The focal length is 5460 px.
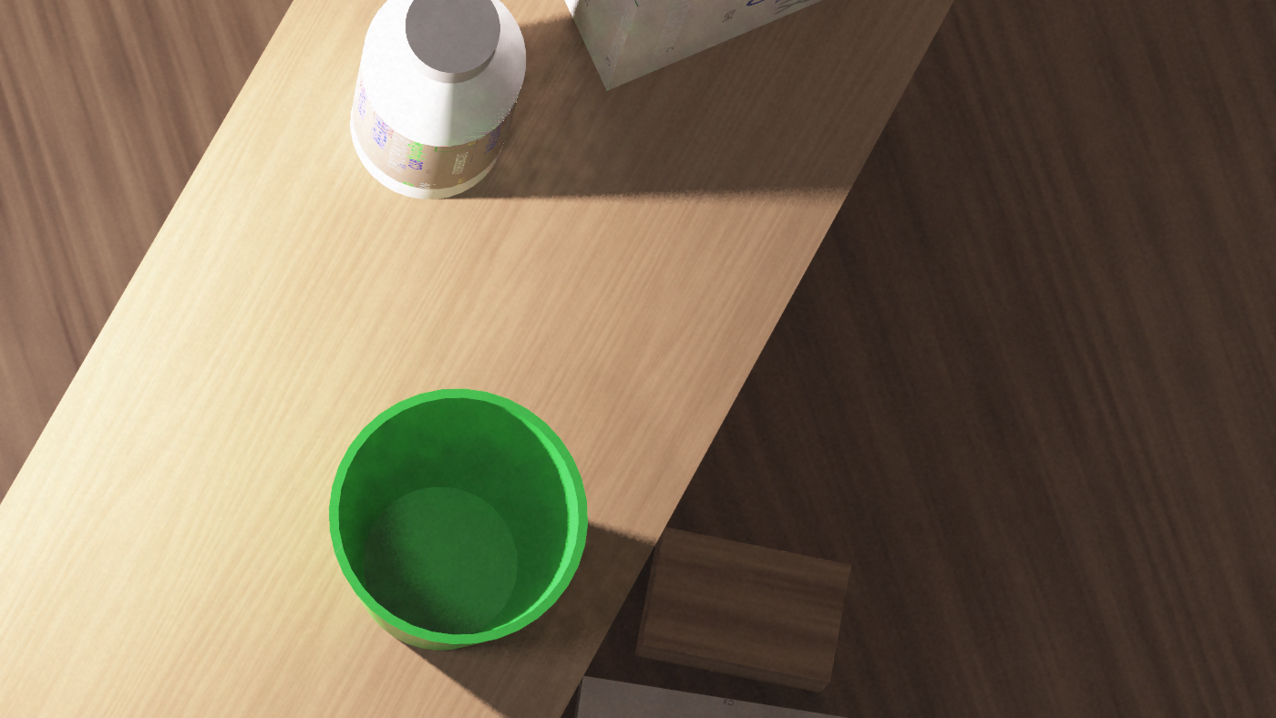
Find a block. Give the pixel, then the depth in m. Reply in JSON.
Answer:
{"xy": [743, 610], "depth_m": 2.241}

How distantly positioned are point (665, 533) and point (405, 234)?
44.3 centimetres

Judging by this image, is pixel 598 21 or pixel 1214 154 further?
pixel 1214 154

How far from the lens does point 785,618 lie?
7.354ft

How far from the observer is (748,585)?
224.3 cm

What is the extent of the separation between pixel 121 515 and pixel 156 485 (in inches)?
0.60

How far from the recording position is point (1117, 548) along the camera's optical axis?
2.295 m

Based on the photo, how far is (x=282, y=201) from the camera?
1.823 m

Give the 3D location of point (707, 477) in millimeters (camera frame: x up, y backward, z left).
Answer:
(-50, -2283, -29)

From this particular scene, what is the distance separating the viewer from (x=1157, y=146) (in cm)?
233.2

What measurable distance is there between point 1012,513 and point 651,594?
0.164 metres

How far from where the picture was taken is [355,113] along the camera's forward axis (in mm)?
1800

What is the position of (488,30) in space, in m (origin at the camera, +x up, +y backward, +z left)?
(0.103, -1.712, 0.047)

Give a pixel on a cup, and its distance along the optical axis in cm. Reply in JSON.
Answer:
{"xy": [457, 517], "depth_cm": 180.3}

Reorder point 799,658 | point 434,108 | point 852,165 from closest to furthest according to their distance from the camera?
1. point 434,108
2. point 852,165
3. point 799,658

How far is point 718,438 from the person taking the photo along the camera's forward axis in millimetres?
2287

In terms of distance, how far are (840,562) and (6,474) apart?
346 mm

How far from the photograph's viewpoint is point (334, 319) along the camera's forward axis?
1.816 metres

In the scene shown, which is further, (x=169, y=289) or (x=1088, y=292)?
(x=1088, y=292)
